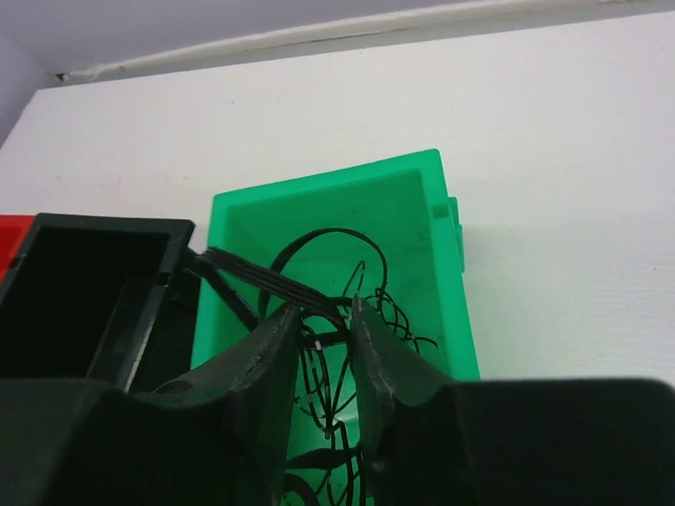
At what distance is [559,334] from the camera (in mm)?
218

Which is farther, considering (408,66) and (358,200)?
(408,66)

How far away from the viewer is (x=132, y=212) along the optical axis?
0.356 meters

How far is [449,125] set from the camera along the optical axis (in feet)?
0.974

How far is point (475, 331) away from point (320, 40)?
0.315 m

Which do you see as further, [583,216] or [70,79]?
[70,79]

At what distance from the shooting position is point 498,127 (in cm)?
28.4

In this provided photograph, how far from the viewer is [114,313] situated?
12.04 inches

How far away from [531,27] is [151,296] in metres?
0.336

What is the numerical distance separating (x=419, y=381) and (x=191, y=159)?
0.338m

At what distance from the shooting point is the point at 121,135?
1.344 ft

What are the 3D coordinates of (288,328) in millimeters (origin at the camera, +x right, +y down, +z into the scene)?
(-15, 21, 121)

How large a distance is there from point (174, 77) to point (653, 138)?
1.361 ft

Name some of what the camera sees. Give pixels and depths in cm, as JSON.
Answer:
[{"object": "green bin", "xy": [316, 206], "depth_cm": 21.5}, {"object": "black bin", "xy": [74, 306], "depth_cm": 27.7}]

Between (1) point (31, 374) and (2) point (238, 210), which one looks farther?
(1) point (31, 374)

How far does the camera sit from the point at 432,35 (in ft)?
1.158

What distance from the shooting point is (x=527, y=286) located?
0.764ft

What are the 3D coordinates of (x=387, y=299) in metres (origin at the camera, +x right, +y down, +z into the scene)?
(0.028, 0.026, 0.245)
